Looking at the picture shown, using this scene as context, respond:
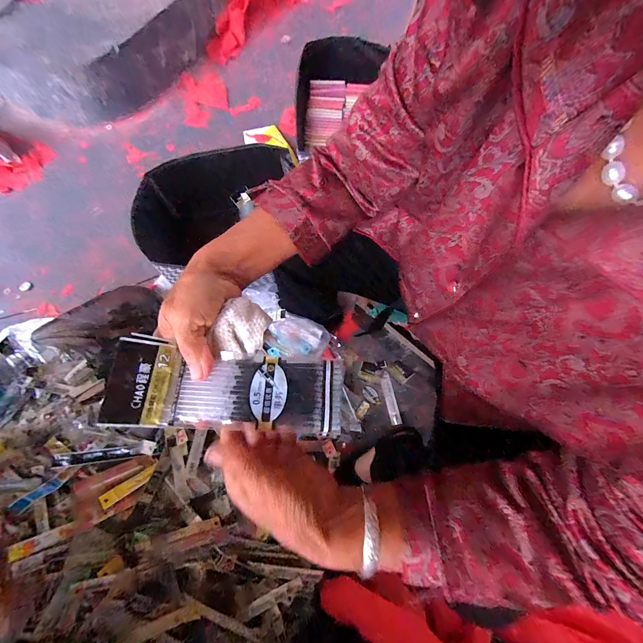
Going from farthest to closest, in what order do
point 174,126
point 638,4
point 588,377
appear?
point 174,126 > point 588,377 > point 638,4

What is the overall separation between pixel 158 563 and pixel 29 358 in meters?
0.67

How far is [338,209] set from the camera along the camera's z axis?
0.30 m

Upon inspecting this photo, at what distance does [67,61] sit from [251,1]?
2.331 feet

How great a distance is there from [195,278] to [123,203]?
0.99 metres

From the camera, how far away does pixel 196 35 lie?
3.456 feet

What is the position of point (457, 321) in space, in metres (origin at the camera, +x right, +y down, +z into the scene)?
(0.122, 0.000, 0.249)

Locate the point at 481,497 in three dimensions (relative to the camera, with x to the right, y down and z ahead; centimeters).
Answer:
(12.3, 13.5, 21.3)

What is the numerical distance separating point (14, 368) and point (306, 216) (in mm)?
1042

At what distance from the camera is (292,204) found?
282mm

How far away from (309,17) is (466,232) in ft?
5.01

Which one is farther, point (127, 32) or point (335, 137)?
point (127, 32)

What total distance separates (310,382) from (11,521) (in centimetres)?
74.5

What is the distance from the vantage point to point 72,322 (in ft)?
2.16

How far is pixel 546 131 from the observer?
119 mm

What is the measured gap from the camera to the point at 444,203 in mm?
207

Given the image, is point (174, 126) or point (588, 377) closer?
point (588, 377)

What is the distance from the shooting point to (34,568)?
0.52 meters

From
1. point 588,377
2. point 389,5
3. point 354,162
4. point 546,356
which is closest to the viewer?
point 588,377

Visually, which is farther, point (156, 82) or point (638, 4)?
point (156, 82)

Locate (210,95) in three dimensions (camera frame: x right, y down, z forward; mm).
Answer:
(-413, -843, 1037)

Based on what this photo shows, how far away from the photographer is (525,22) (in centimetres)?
11.8

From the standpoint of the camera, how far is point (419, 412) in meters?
0.70
